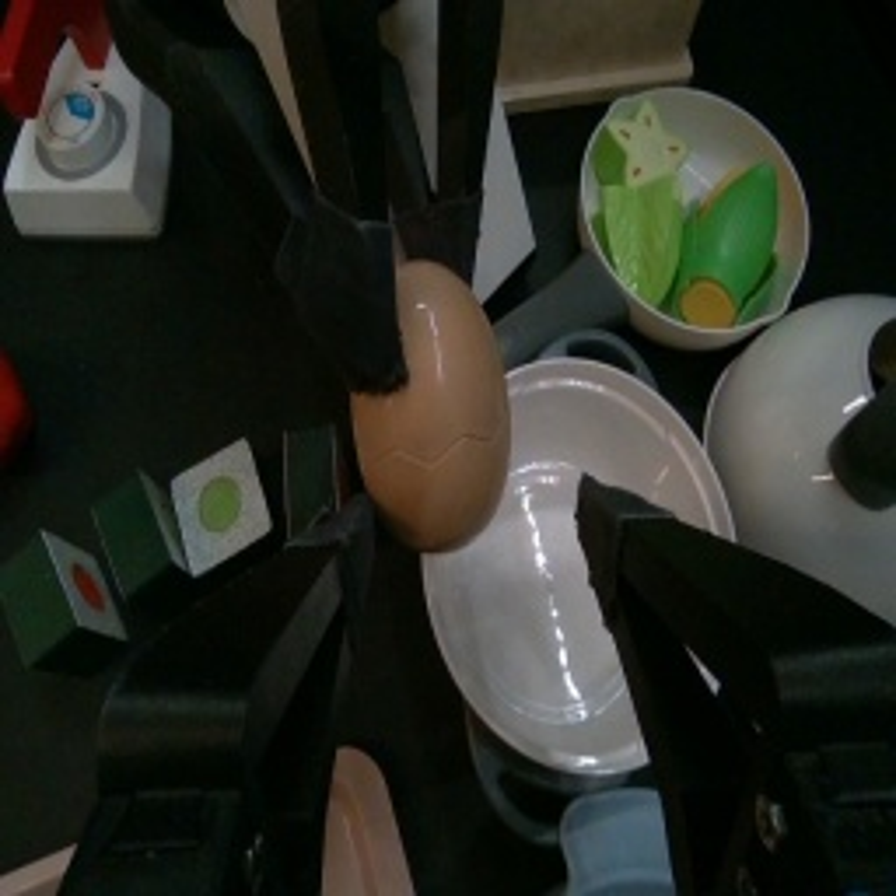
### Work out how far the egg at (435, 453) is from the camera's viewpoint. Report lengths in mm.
130 mm

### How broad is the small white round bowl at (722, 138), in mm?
112 mm

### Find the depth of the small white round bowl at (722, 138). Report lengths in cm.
29.2 cm

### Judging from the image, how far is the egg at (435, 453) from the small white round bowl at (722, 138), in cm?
25.5 cm

